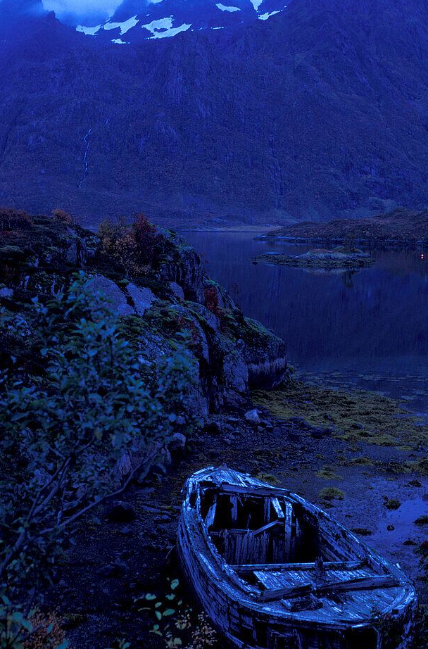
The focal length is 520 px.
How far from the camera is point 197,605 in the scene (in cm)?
906

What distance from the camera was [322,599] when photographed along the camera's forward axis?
788 cm

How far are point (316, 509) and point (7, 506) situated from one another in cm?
724

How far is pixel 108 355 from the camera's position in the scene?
15.0 ft

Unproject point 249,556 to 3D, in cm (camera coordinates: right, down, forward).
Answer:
(72, 471, 1052)

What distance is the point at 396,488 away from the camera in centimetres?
1589

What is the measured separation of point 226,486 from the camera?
39.9ft

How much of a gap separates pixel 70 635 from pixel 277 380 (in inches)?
805

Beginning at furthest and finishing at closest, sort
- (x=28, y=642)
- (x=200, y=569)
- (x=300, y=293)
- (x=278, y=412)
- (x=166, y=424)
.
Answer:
(x=300, y=293), (x=278, y=412), (x=200, y=569), (x=28, y=642), (x=166, y=424)

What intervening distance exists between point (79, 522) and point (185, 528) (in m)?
3.44

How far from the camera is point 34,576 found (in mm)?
4617

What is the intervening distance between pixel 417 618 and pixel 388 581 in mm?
992

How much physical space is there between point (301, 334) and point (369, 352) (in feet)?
22.1

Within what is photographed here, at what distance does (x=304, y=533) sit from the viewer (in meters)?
10.8

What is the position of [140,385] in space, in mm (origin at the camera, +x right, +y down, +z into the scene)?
(-649, 540, 4625)

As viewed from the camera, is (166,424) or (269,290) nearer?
(166,424)

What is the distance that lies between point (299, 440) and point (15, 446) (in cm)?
1127

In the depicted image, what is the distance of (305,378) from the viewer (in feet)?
100

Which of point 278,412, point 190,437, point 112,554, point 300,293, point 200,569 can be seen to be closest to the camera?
point 200,569

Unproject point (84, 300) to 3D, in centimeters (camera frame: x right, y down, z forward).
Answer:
(-118, -22, 476)

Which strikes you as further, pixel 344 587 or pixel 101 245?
pixel 101 245

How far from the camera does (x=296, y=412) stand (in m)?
23.2
